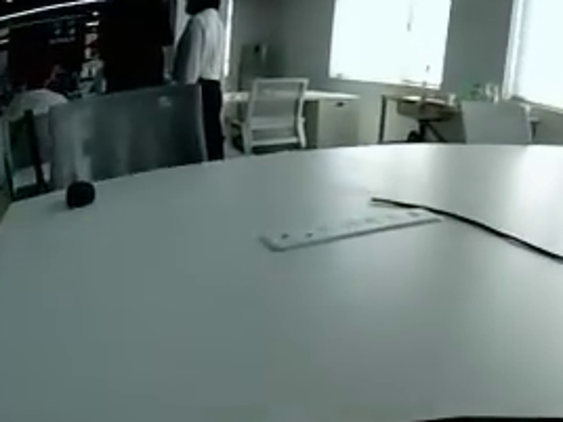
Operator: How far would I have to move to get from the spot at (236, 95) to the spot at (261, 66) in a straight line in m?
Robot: 2.77 meters
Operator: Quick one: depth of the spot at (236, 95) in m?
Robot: 3.73 meters
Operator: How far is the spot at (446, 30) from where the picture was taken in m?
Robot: 3.18 meters
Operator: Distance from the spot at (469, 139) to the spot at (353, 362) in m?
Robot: 1.42 meters
